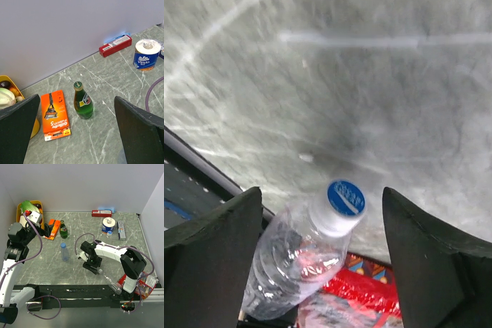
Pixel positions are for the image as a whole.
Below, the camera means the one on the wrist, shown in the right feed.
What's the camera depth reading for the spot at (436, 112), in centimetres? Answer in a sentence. The camera sees the spot at (436, 112) at a depth of 13.7 cm.
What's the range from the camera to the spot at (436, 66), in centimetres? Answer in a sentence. Seen from the camera, the spot at (436, 66) lies at a depth of 11.8 cm.
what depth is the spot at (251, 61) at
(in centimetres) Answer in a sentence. The z-distance from the camera to the spot at (251, 61) is 13.0 cm.
